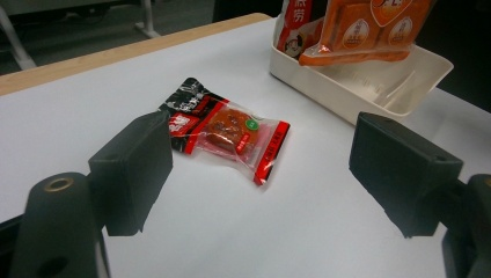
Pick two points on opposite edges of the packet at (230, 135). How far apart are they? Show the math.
Actual span ≈ 15.4 cm
Endpoints: (163, 104), (276, 157)
Span in pixels = √((276 − 163)² + (157 − 104)²) = 125 px
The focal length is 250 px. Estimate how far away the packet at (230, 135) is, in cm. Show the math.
Distance from the camera = focal length × actual span ÷ span in pixels = 250 × 15.4 ÷ 125 = 30.8 cm
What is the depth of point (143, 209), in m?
0.079
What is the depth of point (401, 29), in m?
0.342
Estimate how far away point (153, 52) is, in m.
0.420
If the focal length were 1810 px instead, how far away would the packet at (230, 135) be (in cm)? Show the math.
Distance from the camera = focal length × actual span ÷ span in pixels = 1810 × 15.4 ÷ 125 = 223.0 cm
